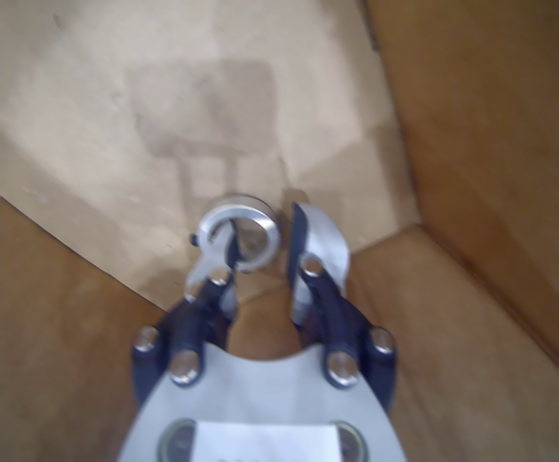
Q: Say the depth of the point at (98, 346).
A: That's 0.128 m.
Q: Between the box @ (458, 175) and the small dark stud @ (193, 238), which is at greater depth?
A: The small dark stud is further.
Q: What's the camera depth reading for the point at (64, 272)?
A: Estimated at 0.131 m.
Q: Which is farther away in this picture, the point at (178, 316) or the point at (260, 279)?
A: I'd go with the point at (260, 279).
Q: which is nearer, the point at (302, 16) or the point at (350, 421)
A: the point at (350, 421)
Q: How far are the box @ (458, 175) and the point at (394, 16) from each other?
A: Around 0.068 m, point to point.
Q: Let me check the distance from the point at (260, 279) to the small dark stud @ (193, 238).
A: Around 0.066 m.
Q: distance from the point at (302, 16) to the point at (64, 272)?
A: Best guess: 0.198 m.
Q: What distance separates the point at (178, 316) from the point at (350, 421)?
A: ~0.060 m
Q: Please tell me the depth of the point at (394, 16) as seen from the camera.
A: Roughly 0.068 m from the viewpoint.
